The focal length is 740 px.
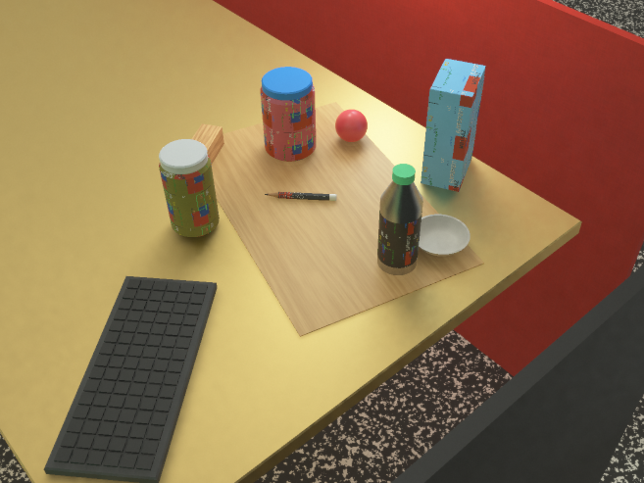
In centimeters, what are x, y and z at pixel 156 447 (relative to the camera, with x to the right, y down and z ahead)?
(-18.9, 23.5, 85.0)

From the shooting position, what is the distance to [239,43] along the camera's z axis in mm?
1552

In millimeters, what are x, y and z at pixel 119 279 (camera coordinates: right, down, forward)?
(-290, 55, 1065)

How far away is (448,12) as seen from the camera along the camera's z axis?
1488 mm

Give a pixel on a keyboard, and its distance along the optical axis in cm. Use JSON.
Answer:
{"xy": [134, 383], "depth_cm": 91.4}

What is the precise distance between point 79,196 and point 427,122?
0.568 m

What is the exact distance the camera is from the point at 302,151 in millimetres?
1241

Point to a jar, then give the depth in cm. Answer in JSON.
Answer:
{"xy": [188, 187], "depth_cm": 105.2}

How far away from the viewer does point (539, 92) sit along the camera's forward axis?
1402 millimetres

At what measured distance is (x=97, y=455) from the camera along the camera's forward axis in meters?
0.844

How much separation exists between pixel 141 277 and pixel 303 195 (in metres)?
0.287

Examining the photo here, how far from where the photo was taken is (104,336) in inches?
38.28

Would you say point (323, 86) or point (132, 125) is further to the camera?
point (323, 86)

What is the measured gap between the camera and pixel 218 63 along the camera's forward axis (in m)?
1.496

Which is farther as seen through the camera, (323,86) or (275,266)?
(323,86)

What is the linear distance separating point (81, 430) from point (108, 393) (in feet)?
0.180

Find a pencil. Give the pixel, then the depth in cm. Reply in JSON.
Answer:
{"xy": [304, 196], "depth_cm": 117.7}

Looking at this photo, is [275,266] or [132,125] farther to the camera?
[132,125]

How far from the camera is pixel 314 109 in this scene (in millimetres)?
1215

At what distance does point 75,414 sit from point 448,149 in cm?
65.5
